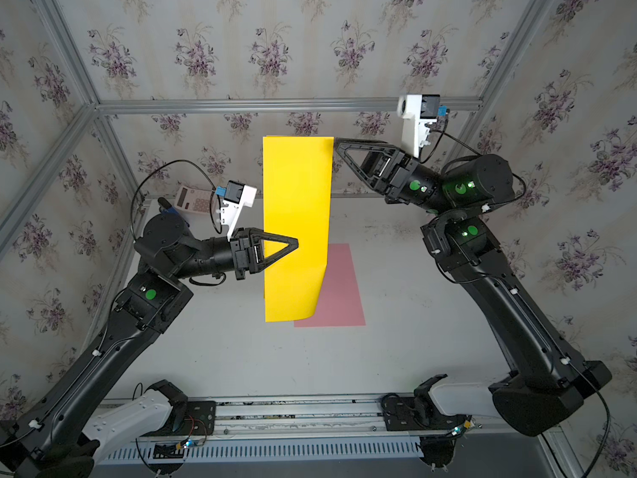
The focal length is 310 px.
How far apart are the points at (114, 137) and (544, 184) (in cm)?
126.2
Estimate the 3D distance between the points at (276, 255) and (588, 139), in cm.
75.4
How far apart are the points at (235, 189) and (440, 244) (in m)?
0.313
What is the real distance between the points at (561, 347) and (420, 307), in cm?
55.6
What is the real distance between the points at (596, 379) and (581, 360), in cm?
2.4
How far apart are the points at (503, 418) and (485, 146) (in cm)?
82.9
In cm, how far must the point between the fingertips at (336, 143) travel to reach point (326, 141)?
1.9
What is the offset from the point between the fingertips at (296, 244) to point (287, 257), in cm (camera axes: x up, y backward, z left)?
-2.2, -0.3, 1.4
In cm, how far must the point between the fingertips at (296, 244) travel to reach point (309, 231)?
3.0
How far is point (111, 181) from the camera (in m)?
1.083
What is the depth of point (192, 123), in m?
1.038
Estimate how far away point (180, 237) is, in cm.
41.1
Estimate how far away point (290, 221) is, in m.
0.497
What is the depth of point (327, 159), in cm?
47.1
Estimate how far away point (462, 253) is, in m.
0.437
